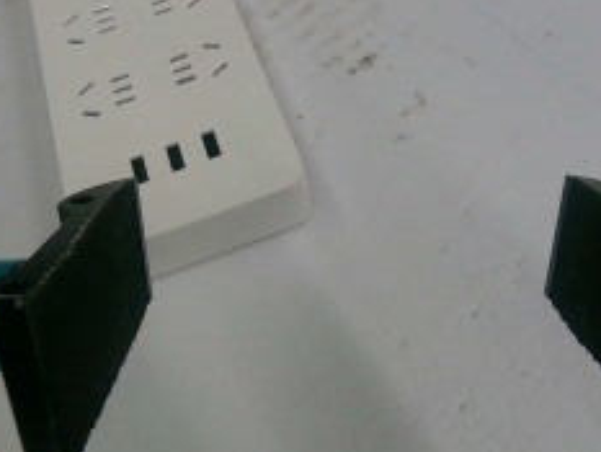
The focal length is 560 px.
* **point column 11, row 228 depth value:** 23.5 centimeters
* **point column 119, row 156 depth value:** 20.9 centimeters
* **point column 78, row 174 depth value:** 20.8 centimeters
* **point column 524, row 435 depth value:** 17.9 centimeters
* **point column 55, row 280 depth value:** 7.7 centimeters
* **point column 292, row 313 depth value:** 20.6 centimeters
